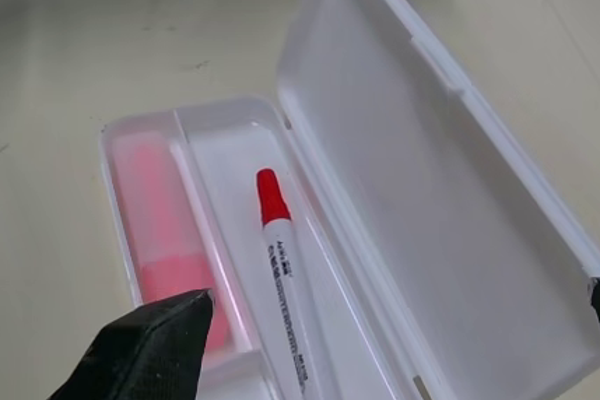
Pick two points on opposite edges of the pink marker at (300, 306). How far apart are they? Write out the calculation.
Real size ≈ 1.3 cm
Opposite edges: (282, 312), (314, 303)
Size in the image = √((314 - 282)² + (312 - 303)²) = 33 px
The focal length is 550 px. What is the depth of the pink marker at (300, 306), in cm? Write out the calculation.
Depth = focal length · real size / size in the image = 550 · 1.3 / 33 = 21.7 cm
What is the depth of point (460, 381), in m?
0.20
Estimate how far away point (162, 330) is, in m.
0.08
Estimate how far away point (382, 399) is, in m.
0.21
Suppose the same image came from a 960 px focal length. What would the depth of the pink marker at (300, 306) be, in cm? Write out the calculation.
Depth = focal length · real size / size in the image = 960 · 1.3 / 33 = 37.8 cm
